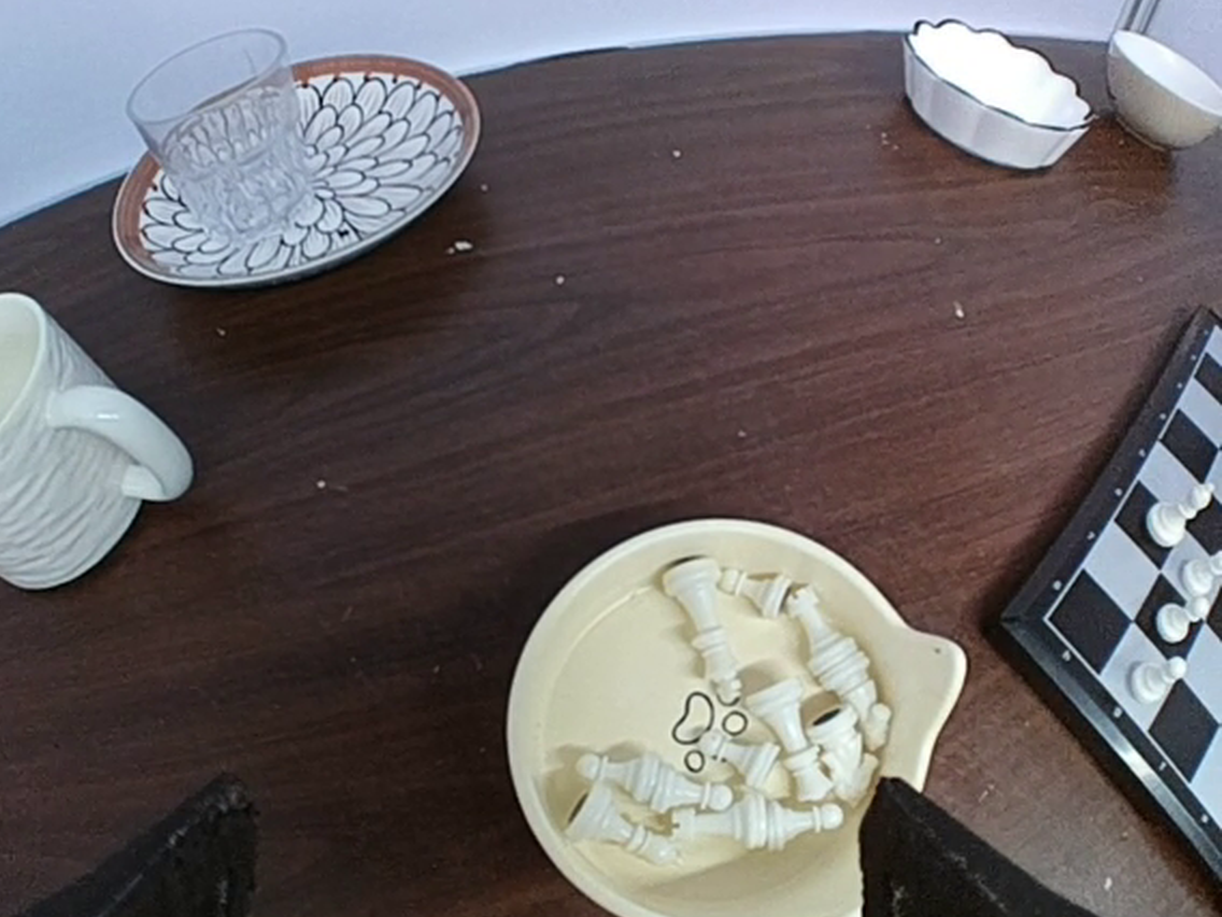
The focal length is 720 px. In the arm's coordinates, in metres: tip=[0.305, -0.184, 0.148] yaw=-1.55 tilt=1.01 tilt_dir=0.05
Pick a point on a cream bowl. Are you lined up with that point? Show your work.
Cream bowl: at (607, 679)
Spot straight below the gripper: (572, 852)
Gap right in the image ≈ 0.011 m
Gap up in the image ≈ 0.057 m
Image right, in the arm's axes = (cos(yaw), sin(yaw)) = (cos(-1.55), sin(-1.55)) = (0.021, -1.000)
Image up, in the arm's axes = (-sin(yaw), cos(yaw)) = (1.000, 0.021)
Move = gap right · image right + gap up · image up = 0.011 · (0.021, -1.000) + 0.057 · (1.000, 0.021) = (0.057, -0.010) m
Target = tip + move = (0.305, -0.184) + (0.057, -0.010) = (0.362, -0.194) m
Distance to move = √(0.057² + (-0.010)²) = 0.058 m
Lined up (within 0.02 m)? 0.058 ≥ 0.02, so no
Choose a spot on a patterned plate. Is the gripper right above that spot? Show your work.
Patterned plate: at (392, 125)
Spot straight below the gripper: (572, 852)
Gap right in the image ≈ -0.104 m
Gap up in the image ≈ 0.368 m
Image right, in the arm's axes = (cos(yaw), sin(yaw)) = (cos(-1.55), sin(-1.55)) = (0.021, -1.000)
Image up, in the arm's axes = (-sin(yaw), cos(yaw)) = (1.000, 0.021)
Move = gap right · image right + gap up · image up = -0.104 · (0.021, -1.000) + 0.368 · (1.000, 0.021) = (0.366, 0.112) m
Target = tip + move = (0.305, -0.184) + (0.366, 0.112) = (0.671, -0.072) m
Distance to move = √(0.366² + 0.112²) = 0.383 m
Lined up (within 0.02 m)? 0.383 ≥ 0.02, so no
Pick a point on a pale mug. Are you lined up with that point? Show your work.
Pale mug: at (9, 438)
Spot straight below the gripper: (572, 852)
Gap right in the image ≈ -0.195 m
Gap up in the image ≈ 0.107 m
Image right, in the arm's axes = (cos(yaw), sin(yaw)) = (cos(-1.55), sin(-1.55)) = (0.021, -1.000)
Image up, in the arm's axes = (-sin(yaw), cos(yaw)) = (1.000, 0.021)
Move = gap right · image right + gap up · image up = -0.195 · (0.021, -1.000) + 0.107 · (1.000, 0.021) = (0.103, 0.197) m
Target = tip + move = (0.305, -0.184) + (0.103, 0.197) = (0.408, 0.013) m
Distance to move = √(0.103² + 0.197²) = 0.222 m
Lined up (within 0.02 m)? 0.222 ≥ 0.02, so no
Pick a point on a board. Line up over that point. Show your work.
Board: at (1081, 621)
Spot straight below the gripper: (572, 852)
Gap right in the image ≈ 0.193 m
Gap up in the image ≈ 0.063 m
Image right, in the arm's axes = (cos(yaw), sin(yaw)) = (cos(-1.55), sin(-1.55)) = (0.021, -1.000)
Image up, in the arm's axes = (-sin(yaw), cos(yaw)) = (1.000, 0.021)
Move = gap right · image right + gap up · image up = 0.193 · (0.021, -1.000) + 0.063 · (1.000, 0.021) = (0.067, -0.192) m
Target = tip + move = (0.305, -0.184) + (0.067, -0.192) = (0.372, -0.376) m
Distance to move = √(0.067² + (-0.192)²) = 0.203 m
Lined up already (within 0.02 m)? 0.203 ≥ 0.02, so no
